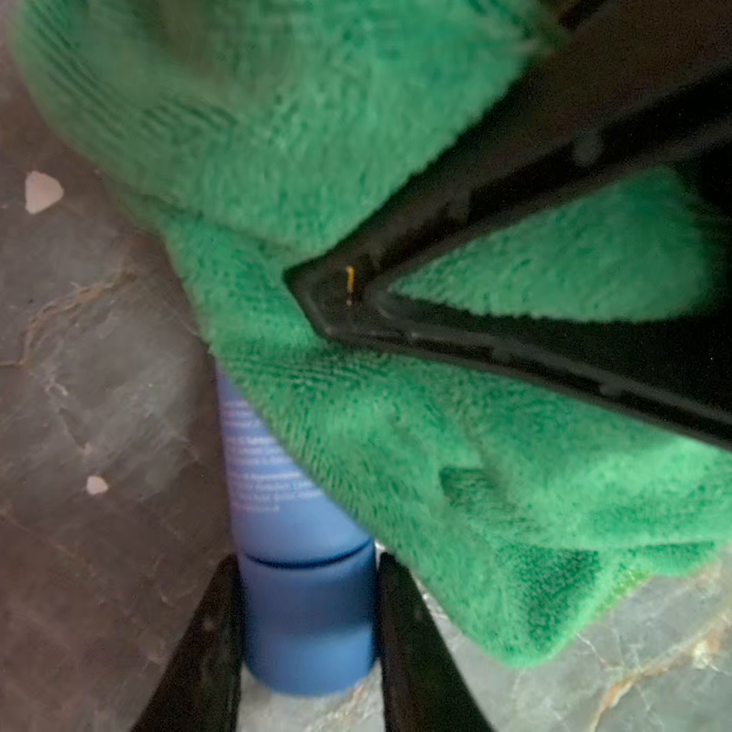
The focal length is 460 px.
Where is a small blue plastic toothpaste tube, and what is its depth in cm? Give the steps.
Pixel: (306, 550)
Opposite edges: (232, 535), (354, 522)
Size in pixels = √((354 − 232)² + (535 − 522)²) = 123 px
Physical size ≈ 2.3 cm
Depth = focal length × physical size / size in pixels = 460 × 2.3 / 123 = 8.6 cm
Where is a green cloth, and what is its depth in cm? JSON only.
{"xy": [521, 487], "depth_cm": 8.2}
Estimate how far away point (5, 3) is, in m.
0.105
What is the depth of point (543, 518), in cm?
8.6
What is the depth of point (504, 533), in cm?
9.3
